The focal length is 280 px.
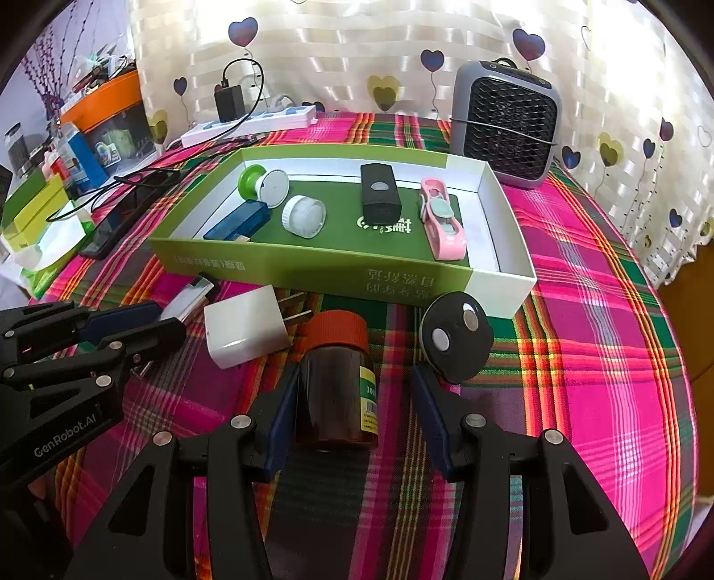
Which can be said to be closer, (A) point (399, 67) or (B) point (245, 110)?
(A) point (399, 67)

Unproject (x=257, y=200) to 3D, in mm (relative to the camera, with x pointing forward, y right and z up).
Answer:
(208, -81, 83)

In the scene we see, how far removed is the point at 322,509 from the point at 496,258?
18.3 centimetres

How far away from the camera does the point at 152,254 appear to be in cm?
18.8

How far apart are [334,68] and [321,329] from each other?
49.9 cm

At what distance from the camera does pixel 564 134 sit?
328 mm

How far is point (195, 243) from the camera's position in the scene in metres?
0.14

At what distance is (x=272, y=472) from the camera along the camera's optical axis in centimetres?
6.6

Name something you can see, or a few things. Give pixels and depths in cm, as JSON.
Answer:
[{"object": "grey heater", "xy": [506, 125], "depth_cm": 19.8}, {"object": "black round fob", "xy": [454, 341], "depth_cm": 11.6}, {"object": "brown bottle", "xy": [335, 393], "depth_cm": 9.5}]

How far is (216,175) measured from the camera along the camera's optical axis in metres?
0.21

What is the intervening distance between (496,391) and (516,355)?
2.6 centimetres

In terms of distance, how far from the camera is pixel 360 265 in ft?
0.43

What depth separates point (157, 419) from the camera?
0.11 m

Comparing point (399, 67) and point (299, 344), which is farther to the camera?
point (399, 67)

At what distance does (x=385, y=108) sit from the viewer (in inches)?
16.57

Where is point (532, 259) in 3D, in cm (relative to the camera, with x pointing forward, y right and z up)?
(17.6, 13.4, 3.0)

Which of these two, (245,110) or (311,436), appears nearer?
(311,436)

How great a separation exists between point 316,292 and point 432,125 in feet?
1.32
